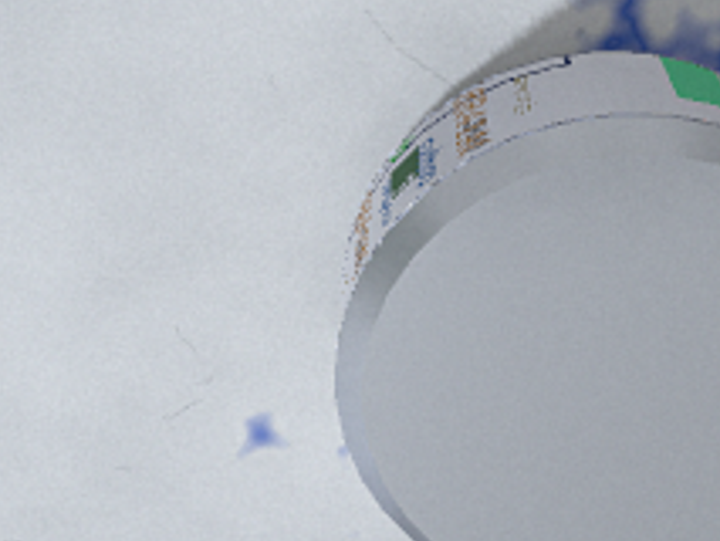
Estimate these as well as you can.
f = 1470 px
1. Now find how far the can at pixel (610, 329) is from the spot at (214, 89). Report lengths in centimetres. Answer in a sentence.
The direct distance between the spot at (214, 89) and the can at pixel (610, 329) works out to 7.2 cm.
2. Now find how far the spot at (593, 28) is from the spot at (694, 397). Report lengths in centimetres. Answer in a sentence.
The direct distance between the spot at (694, 397) and the spot at (593, 28) works out to 5.9 cm.
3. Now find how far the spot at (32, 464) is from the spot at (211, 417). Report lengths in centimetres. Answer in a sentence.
The direct distance between the spot at (211, 417) and the spot at (32, 464) works out to 3.2 cm.
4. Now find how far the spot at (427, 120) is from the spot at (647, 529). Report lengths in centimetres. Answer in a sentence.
The direct distance between the spot at (647, 529) and the spot at (427, 120) works out to 7.2 cm.
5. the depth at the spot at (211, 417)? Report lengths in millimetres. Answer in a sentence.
The camera is separated from the spot at (211, 417) by 260 mm.
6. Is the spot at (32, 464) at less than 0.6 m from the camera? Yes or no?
yes
